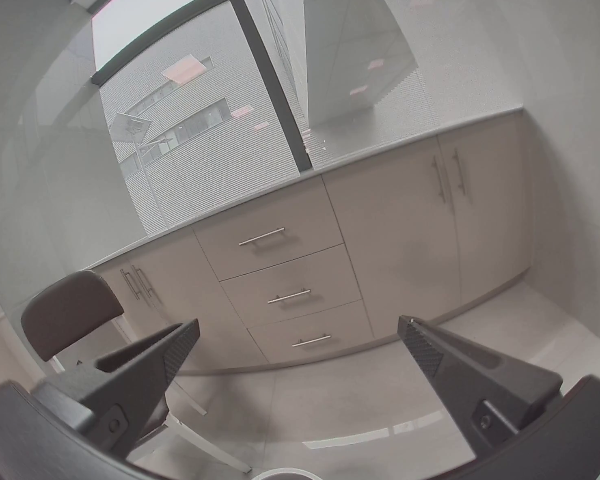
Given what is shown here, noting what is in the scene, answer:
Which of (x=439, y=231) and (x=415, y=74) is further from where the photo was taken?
(x=415, y=74)

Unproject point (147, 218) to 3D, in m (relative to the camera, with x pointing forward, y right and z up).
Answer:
(1.219, -1.028, 0.121)

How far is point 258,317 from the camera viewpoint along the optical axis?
75.9 cm

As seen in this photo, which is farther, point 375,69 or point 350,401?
point 375,69

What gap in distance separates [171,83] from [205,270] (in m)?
1.061

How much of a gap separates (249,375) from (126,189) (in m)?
1.401

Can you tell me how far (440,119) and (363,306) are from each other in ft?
3.417

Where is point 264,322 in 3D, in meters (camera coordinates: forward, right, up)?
(0.767, -0.131, -0.311)

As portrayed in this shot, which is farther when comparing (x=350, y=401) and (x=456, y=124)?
(x=350, y=401)

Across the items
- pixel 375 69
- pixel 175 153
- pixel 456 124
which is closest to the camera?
pixel 456 124

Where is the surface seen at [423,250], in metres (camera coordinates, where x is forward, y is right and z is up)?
(0.635, 0.404, -0.040)

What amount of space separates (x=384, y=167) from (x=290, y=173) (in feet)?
2.030

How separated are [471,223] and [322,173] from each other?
1.766 feet

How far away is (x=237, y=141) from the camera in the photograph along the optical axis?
40.77 inches

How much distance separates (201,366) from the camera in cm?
90.9

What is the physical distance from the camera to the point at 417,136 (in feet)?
1.690

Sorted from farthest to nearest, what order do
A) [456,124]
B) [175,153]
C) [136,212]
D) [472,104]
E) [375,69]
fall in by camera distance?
[136,212] → [175,153] → [375,69] → [472,104] → [456,124]

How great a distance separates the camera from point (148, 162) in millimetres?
1082

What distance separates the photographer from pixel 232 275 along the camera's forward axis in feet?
2.297

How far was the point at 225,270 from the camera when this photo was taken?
693mm

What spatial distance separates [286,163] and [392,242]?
2.286 ft

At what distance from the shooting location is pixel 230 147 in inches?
41.33

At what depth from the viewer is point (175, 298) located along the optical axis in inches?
29.82
